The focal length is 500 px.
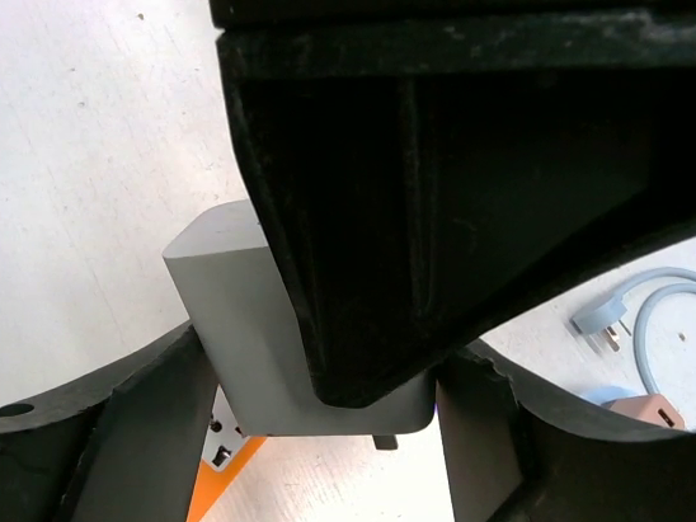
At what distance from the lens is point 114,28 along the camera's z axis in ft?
1.35

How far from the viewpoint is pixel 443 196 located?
0.07m

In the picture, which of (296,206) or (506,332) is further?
(506,332)

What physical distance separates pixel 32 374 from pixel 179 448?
232 millimetres

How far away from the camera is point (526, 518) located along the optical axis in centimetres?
7.1

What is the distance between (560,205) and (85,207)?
0.34 meters

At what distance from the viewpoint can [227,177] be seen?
376 mm

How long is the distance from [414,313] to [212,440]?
8.54 inches

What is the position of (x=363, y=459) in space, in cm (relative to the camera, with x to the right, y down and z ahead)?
(1.0, 12.6, 31.2)

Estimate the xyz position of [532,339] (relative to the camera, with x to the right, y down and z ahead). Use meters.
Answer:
(0.141, 0.060, 0.379)

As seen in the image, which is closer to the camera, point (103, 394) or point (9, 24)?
point (103, 394)

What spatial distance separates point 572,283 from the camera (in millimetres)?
76

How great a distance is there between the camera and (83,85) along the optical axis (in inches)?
14.98

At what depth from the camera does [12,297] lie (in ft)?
0.99

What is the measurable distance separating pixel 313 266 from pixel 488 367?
0.135 feet

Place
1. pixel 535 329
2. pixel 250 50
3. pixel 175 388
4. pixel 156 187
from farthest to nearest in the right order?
pixel 535 329, pixel 156 187, pixel 175 388, pixel 250 50

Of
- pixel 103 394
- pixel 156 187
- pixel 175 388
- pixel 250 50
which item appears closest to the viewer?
pixel 250 50

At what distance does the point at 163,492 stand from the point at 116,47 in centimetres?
40.4

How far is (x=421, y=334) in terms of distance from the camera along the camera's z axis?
0.09 m

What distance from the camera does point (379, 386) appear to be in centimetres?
10.4

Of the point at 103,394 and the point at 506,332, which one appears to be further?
the point at 506,332

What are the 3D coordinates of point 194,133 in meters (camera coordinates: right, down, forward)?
(-0.119, -0.098, 0.386)

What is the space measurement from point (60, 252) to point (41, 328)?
5.2 cm
